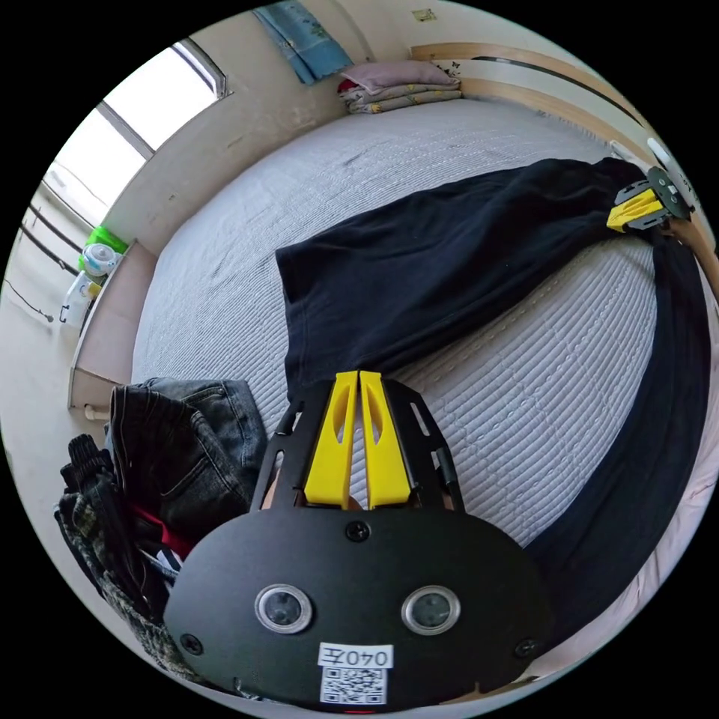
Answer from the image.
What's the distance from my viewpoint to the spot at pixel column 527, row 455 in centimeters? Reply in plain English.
Its depth is about 15.1 cm.
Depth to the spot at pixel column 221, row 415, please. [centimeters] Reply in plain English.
Depth: 23.8 cm.
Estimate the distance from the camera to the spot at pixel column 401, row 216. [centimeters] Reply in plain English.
About 28.4 cm.
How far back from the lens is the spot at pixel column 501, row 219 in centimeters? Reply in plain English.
Estimated at 21.1 cm.
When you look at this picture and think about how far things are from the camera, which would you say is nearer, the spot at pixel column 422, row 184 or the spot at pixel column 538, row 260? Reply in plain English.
Looks like the spot at pixel column 538, row 260.
